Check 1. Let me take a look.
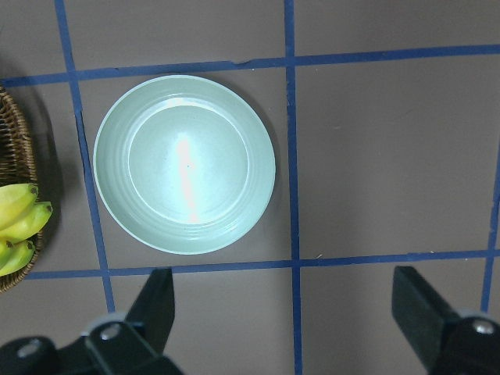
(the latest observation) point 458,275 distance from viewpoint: 46 cm
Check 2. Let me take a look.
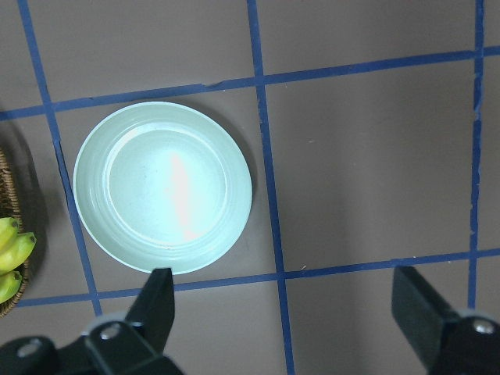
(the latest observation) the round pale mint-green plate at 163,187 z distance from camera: 42 cm
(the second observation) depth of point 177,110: 39 cm
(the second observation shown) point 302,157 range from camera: 42 cm
